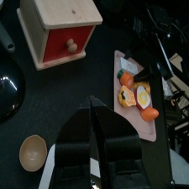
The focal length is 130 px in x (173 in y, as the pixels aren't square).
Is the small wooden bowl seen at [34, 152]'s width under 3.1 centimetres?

no

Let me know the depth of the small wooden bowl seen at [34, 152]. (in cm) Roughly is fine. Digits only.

22

